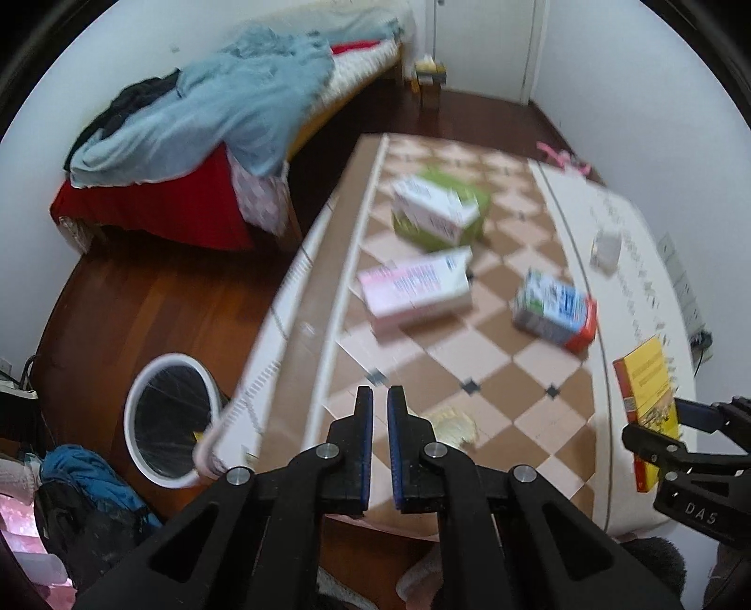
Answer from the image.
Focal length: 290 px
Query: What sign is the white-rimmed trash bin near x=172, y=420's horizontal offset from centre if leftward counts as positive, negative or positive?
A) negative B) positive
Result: B
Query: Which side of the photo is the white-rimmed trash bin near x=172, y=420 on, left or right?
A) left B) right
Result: A
